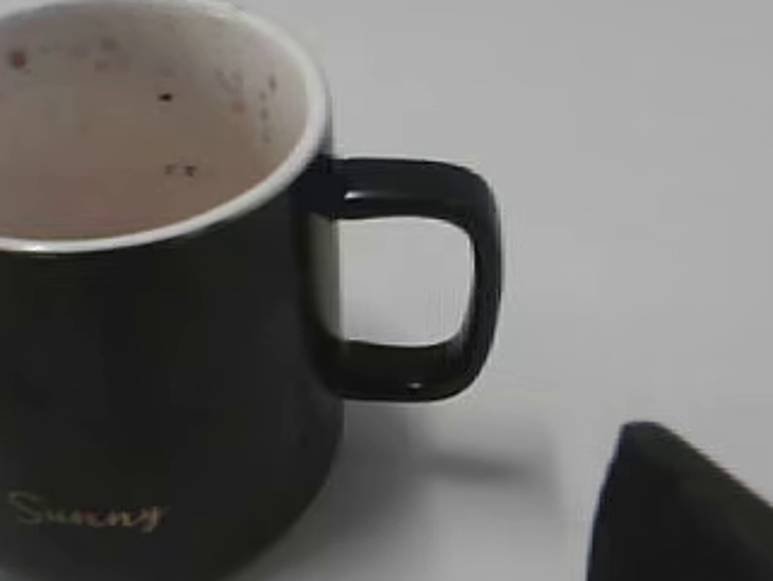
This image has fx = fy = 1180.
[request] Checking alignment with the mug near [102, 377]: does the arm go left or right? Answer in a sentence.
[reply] To bring the tool in line with the mug near [102, 377], nudge it left.
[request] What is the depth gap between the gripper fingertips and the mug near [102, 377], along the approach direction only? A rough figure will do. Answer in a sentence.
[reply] The remaining forward travel before the fingers are even with the mug near [102, 377] is 6 centimetres.
